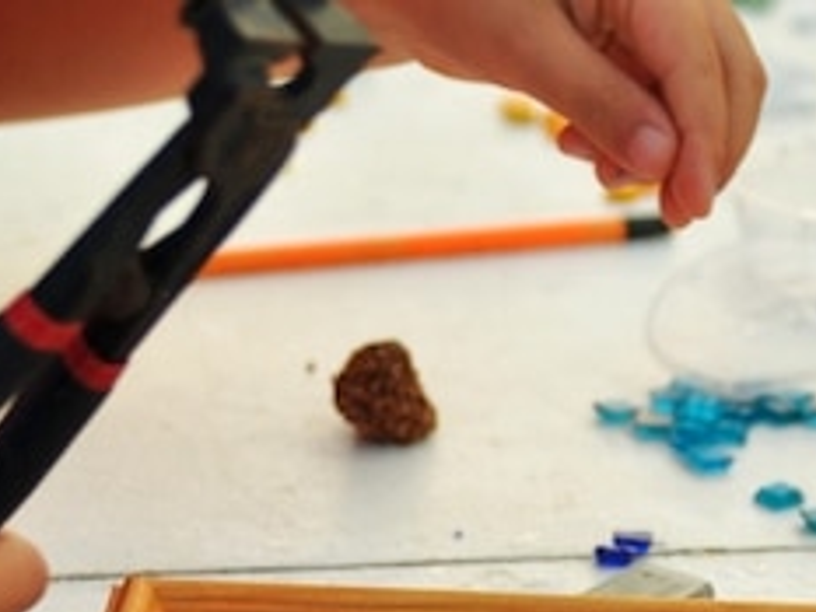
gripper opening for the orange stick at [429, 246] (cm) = 0.7
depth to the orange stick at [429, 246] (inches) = 45.3
